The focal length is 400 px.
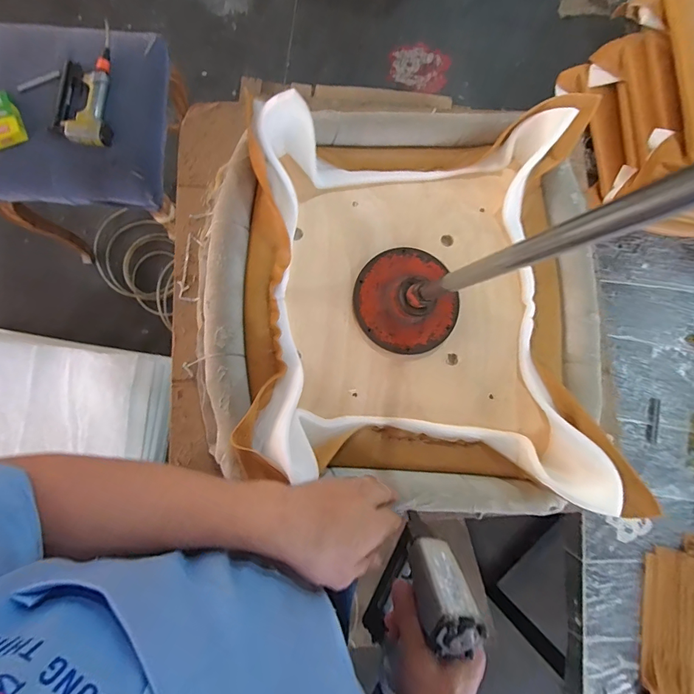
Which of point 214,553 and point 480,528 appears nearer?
point 214,553

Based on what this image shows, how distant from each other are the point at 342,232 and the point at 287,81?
1.447m

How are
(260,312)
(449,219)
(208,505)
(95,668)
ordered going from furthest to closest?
(449,219) → (260,312) → (208,505) → (95,668)

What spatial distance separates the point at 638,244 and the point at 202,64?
1.647 metres

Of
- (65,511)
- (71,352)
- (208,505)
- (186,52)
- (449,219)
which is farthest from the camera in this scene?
(186,52)

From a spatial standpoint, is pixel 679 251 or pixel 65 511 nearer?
pixel 65 511

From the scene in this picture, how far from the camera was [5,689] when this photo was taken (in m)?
0.161

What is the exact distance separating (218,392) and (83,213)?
141.6 cm

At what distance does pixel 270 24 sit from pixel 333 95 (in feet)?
1.451

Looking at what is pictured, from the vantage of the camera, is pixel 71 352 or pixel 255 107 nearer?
pixel 255 107

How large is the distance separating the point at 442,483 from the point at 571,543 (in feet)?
2.184

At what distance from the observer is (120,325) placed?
61.78 inches

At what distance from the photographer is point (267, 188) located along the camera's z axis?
49.7cm

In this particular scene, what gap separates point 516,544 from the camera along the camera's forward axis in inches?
68.07

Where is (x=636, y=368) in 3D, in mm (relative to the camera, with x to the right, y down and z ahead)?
(663, 34, 1049)

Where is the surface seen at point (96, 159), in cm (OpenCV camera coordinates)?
(-59.6, -44.7, 83.9)

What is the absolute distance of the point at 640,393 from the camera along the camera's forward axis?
1.046m

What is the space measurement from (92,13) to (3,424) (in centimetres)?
164.9

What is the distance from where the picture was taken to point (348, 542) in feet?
1.245

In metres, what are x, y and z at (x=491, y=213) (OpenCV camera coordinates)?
(0.206, -0.203, 0.601)

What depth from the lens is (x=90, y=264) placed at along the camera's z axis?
1459 millimetres

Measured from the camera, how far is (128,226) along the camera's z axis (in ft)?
4.964

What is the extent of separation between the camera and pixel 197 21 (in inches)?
58.36
